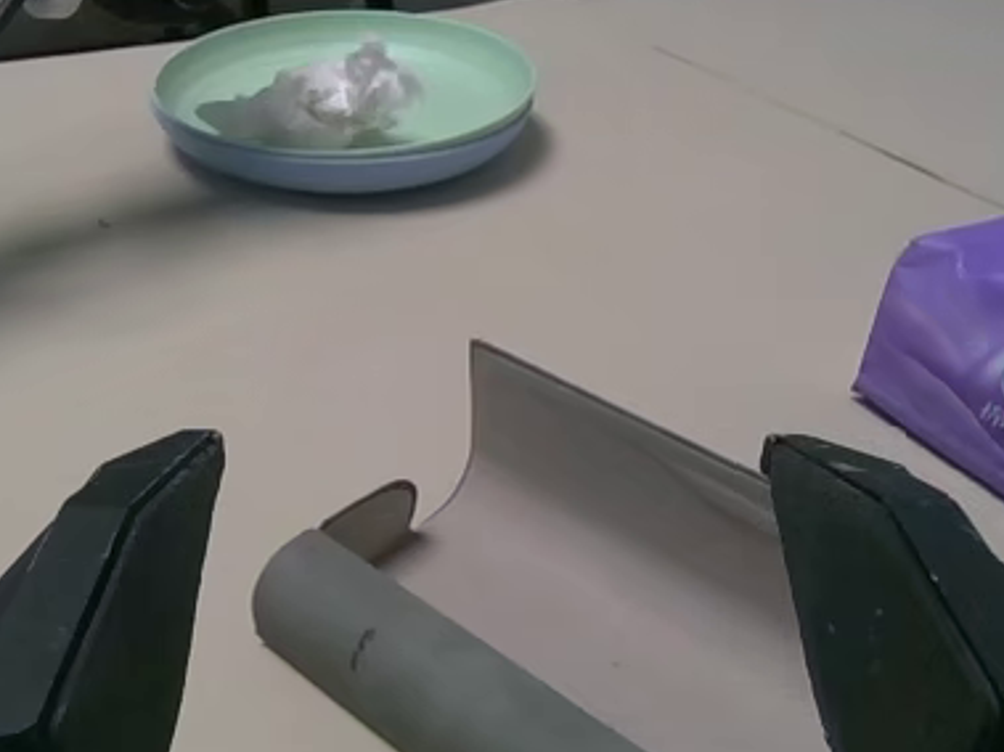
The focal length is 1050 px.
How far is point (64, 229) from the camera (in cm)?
43.1
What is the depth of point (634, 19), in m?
0.73
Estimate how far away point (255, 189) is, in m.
0.47
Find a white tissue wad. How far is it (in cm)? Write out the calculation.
Pixel: (353, 99)
Edges: (234, 139), (412, 72)
Size in pixels = sqrt((412 - 234)^2 + (139 - 72)^2) = 190 px
Real size ≈ 8.7 cm
Distance = focal length * real size / size in pixels = 1050 * 8.7 / 190 = 48.1 cm
